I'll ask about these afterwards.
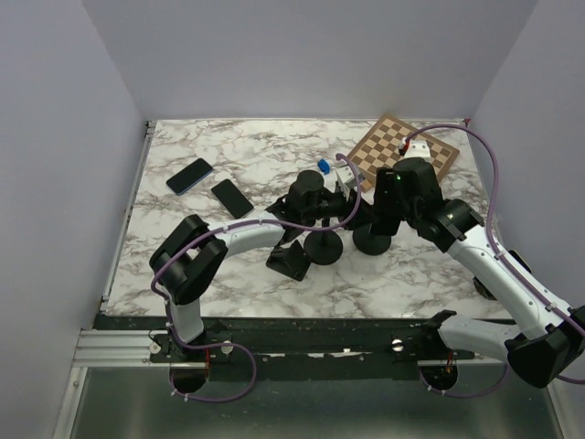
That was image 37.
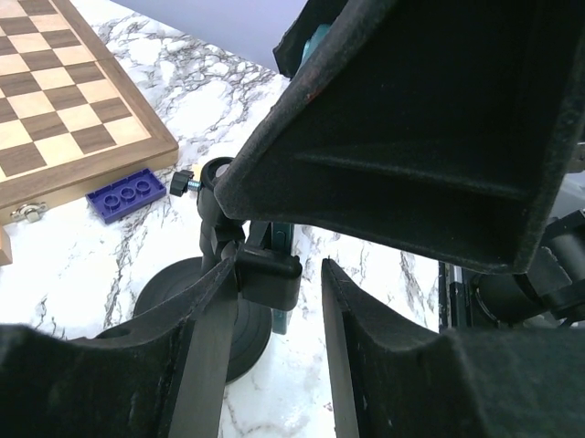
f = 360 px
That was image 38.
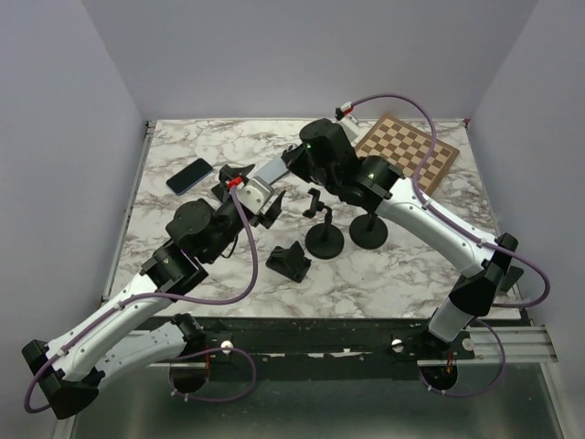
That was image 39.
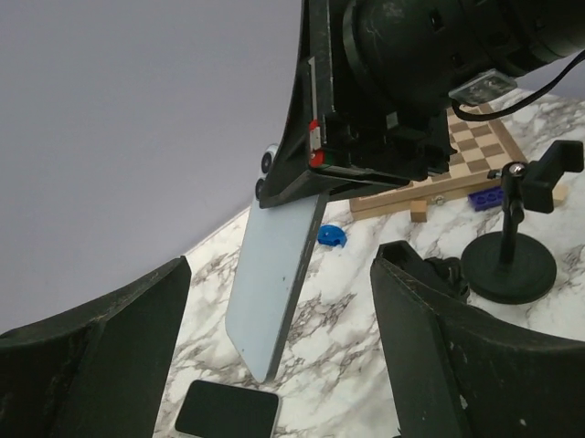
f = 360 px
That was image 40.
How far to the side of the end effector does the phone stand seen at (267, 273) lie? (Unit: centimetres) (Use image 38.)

Looks like 0.4 cm left.

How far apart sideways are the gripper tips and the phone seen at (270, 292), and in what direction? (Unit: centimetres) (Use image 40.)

About 0.9 cm left.

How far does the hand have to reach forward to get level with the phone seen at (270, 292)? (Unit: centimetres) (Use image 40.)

The phone seen at (270, 292): 3.0 cm.

